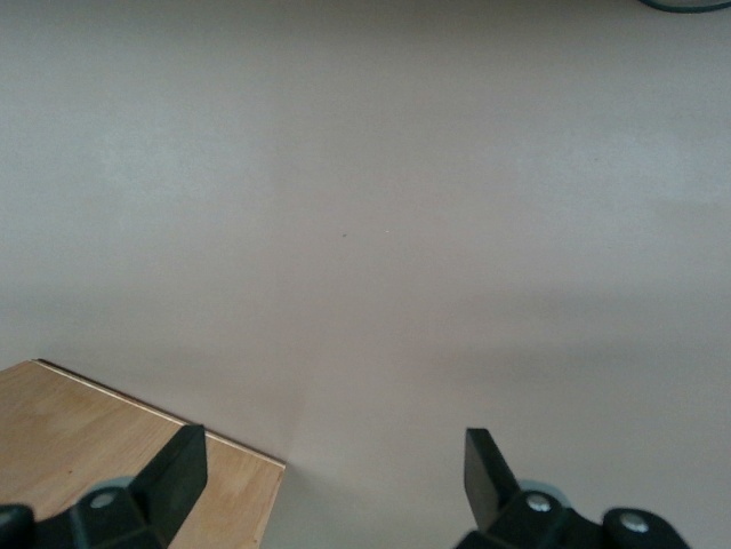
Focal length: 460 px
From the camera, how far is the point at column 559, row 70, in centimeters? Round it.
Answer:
51 cm
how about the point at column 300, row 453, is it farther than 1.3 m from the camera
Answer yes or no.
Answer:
no
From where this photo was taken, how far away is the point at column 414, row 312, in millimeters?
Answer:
578 mm
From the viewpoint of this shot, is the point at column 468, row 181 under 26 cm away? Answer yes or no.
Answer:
no
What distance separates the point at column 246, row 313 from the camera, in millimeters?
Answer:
593 mm
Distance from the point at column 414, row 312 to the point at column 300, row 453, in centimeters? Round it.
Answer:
27 cm
